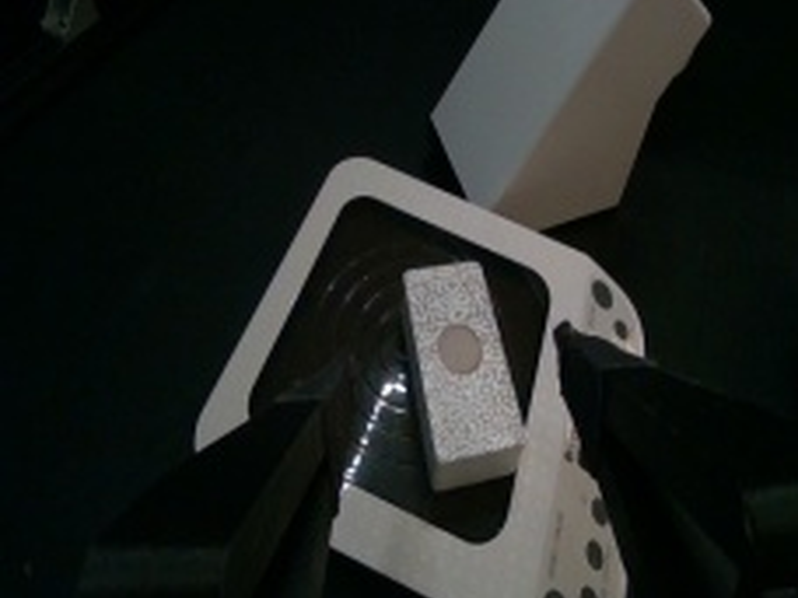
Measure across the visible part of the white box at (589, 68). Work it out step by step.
Actual size: about 10.5 cm
Edge pixels: (496, 13), (652, 106)
Size in the image = sqrt((652 - 496)^2 + (106 - 13)^2) = 182 px
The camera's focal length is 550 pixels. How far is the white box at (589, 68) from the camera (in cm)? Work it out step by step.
Depth = focal length * actual size / size in the image = 550 * 10.5 / 182 = 31.7 cm
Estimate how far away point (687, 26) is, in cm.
30.7
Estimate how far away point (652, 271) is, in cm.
36.4
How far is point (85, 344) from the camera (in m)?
0.293
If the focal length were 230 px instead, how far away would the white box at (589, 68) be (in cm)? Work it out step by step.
Depth = focal length * actual size / size in the image = 230 * 10.5 / 182 = 13.3 cm
